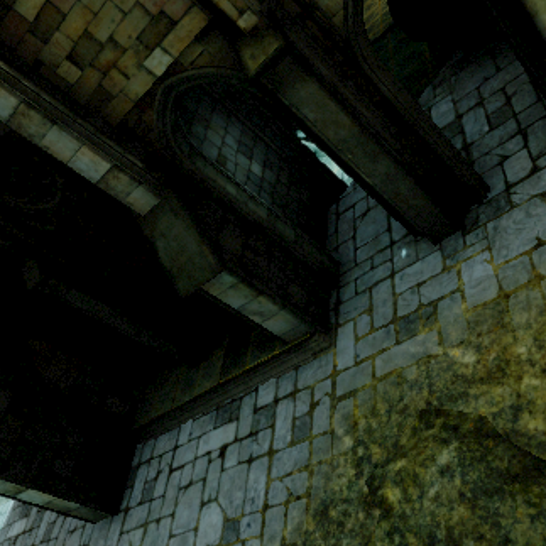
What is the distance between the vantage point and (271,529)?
7861mm

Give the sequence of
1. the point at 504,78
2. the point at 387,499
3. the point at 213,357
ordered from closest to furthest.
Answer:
the point at 387,499 < the point at 504,78 < the point at 213,357

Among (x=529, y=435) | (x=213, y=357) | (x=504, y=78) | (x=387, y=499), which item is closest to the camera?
(x=529, y=435)

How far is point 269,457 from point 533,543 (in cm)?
462

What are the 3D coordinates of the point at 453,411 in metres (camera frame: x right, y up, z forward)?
(2.28, -1.74, 6.55)

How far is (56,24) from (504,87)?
712cm

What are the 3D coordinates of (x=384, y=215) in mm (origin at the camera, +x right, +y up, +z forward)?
(2123, 1052, 9989)

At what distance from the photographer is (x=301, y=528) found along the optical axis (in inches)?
293

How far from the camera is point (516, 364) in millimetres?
6223

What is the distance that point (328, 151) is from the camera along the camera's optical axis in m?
7.90

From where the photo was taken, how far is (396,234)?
9.40 meters

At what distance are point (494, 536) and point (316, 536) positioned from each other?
265 centimetres

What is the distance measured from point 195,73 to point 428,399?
522 cm

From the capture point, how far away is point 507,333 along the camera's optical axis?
6554 mm

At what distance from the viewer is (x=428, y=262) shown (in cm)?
836

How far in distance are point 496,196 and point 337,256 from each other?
3.35 m

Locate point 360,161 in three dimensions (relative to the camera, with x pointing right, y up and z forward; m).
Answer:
(1.25, 1.53, 7.49)

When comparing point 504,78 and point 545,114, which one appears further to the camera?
point 504,78

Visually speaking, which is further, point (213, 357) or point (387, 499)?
point (213, 357)

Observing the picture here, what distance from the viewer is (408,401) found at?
7.20 meters

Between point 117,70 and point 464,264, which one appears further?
point 464,264

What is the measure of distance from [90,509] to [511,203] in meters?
10.1

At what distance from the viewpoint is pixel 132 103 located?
762 cm
